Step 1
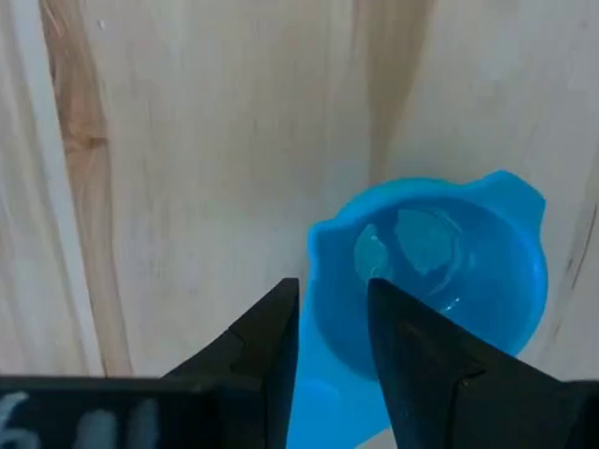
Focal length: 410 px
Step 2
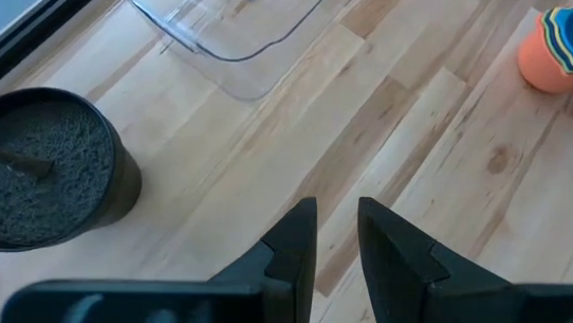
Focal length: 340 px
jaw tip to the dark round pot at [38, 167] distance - 254 mm
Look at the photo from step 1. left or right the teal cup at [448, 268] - right
